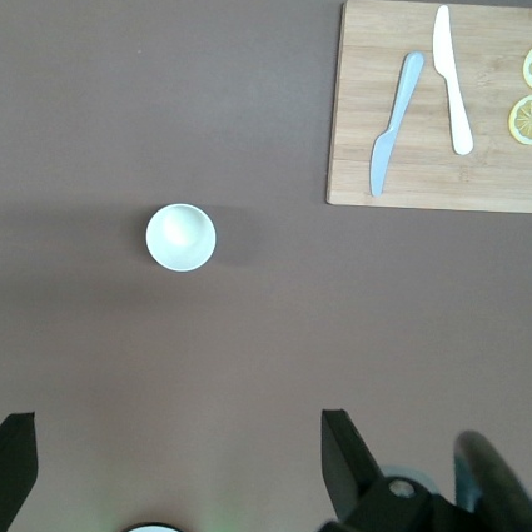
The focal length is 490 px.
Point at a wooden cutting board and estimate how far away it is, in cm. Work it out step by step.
Position in the image: (506, 174)
Edge pixels: (464, 209), (474, 5)
Span in pixels = sqrt((474 - 464)^2 + (209 - 5)^2) = 204 px
Real span ≈ 23.9 cm
Depth = focal length * real span / span in pixels = 490 * 23.9 / 204 = 57.4 cm
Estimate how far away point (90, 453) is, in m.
0.675
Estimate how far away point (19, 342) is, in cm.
64.1
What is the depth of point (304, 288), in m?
0.632
